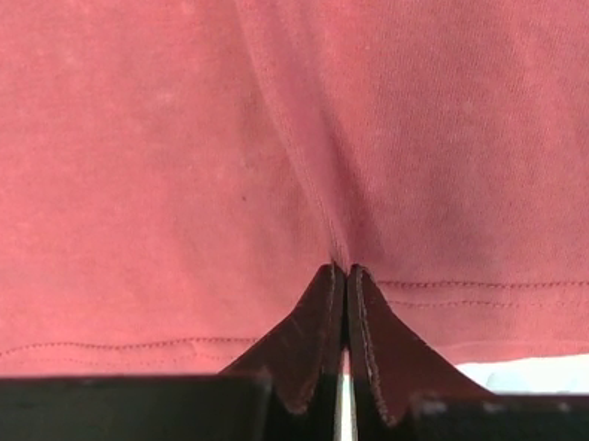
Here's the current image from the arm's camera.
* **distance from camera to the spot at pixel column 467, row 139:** 13.6cm
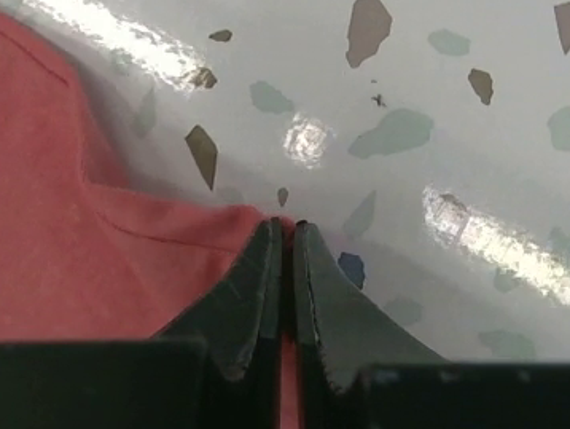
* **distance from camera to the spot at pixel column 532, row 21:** 16.8cm
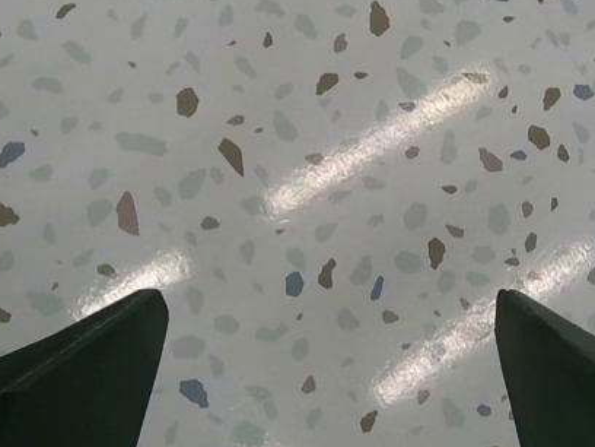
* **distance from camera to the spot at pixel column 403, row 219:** 37.3cm
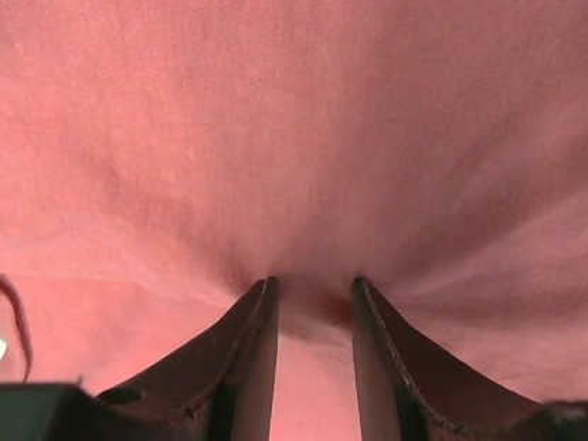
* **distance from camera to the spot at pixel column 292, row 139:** 12.5cm
